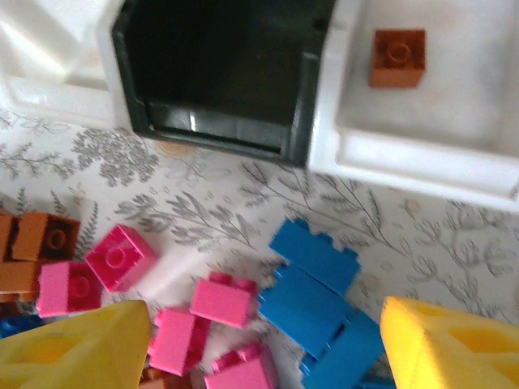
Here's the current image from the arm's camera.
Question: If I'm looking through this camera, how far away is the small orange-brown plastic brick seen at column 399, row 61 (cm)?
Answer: About 19.8cm from the camera.

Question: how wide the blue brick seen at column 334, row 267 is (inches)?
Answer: Just about 0.9in.

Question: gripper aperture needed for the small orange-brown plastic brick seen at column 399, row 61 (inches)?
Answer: 1.3in wide.

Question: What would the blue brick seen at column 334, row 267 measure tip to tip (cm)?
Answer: Approximately 4.7cm.

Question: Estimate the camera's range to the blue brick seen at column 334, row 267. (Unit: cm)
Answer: Depth: 16.7cm.

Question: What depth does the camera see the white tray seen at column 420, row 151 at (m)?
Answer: The depth is 0.162m.

